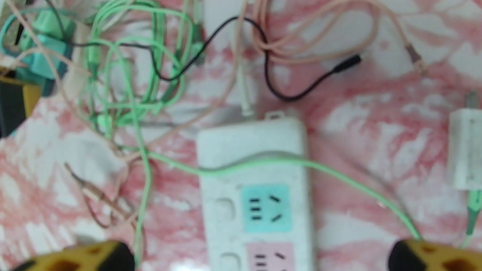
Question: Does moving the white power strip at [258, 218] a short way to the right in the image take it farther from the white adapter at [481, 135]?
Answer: no

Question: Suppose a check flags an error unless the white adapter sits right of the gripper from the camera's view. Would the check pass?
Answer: yes

